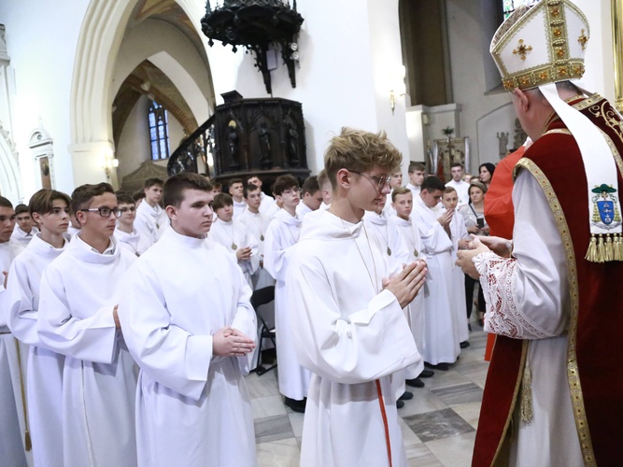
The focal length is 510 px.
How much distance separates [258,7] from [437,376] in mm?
6291

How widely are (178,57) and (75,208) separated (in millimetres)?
16536

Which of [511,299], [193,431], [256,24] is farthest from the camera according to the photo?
[256,24]

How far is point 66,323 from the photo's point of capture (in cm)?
269

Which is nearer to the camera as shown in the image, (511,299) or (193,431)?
(511,299)

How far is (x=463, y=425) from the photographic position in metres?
3.85

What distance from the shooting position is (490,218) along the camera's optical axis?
8.89 feet

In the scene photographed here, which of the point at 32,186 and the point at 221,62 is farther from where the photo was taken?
the point at 32,186

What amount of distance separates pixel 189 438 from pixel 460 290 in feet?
13.8

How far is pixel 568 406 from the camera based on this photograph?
1725 millimetres

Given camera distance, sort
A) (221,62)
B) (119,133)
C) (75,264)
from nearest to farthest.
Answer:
1. (75,264)
2. (221,62)
3. (119,133)

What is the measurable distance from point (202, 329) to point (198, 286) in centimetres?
20

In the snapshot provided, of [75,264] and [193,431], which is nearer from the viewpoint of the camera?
[193,431]

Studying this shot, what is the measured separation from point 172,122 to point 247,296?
22769mm

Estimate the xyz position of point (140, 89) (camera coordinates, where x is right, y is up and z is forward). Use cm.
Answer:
(-714, 603, 2131)

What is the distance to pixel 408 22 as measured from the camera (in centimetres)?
1535

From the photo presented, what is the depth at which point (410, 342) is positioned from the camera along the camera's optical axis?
1.87 metres

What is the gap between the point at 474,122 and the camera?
1494cm

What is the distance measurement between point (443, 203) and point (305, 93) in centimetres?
388

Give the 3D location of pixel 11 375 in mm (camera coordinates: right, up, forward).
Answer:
(-2091, -988, 3577)

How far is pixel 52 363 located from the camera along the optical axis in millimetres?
2990

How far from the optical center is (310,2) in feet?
29.0

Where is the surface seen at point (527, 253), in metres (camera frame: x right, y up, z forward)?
(0.70, -0.06, 1.62)
